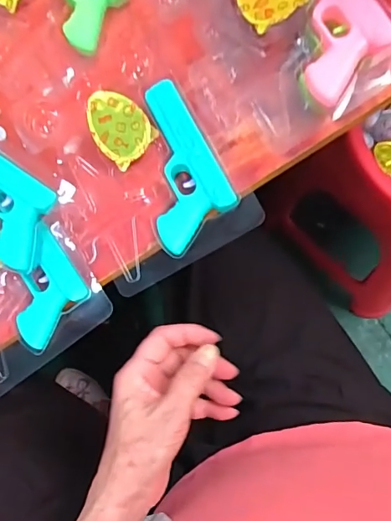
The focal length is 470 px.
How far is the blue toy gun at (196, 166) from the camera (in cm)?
34.1
